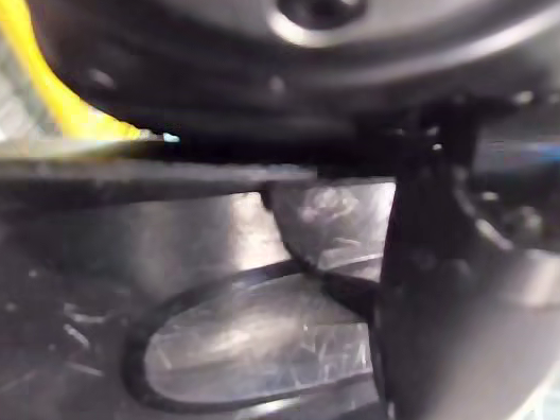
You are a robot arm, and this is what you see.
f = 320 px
* **the surface at (54, 395) z-depth:** 3.4 in
* **the surface at (94, 92) z-depth:** 2.3 in
* **the surface at (336, 205) z-depth:** 3.6 in
